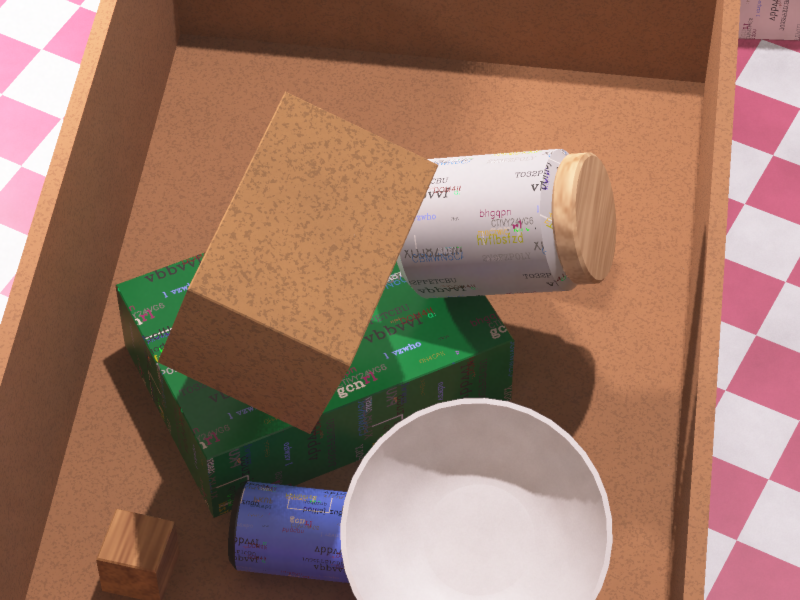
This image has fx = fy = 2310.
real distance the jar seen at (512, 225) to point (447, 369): 0.1 metres.
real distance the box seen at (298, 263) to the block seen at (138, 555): 0.2 metres.
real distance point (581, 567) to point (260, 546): 0.2 metres.
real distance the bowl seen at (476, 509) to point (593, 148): 0.4 metres.
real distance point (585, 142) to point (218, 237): 0.4 metres.
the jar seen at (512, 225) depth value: 1.4 metres.
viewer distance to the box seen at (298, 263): 1.2 metres.
